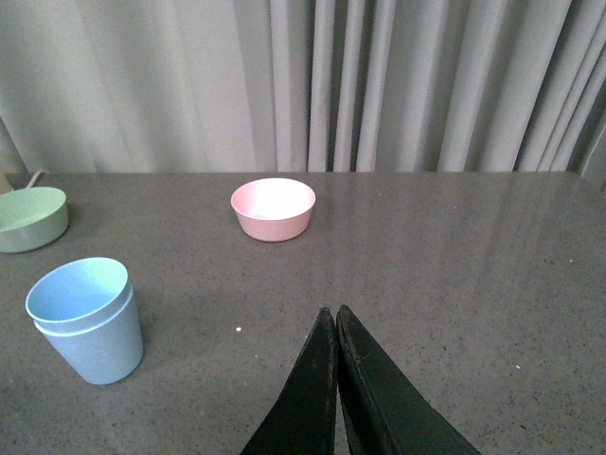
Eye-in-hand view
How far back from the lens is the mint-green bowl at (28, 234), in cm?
roughly 49.7 centimeters
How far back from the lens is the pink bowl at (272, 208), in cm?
roughly 59.6 centimeters
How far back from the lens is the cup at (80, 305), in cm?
roughly 34.7 centimeters
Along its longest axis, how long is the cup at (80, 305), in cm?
roughly 11.4 centimeters
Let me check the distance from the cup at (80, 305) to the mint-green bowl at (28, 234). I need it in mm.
roughly 228 millimeters
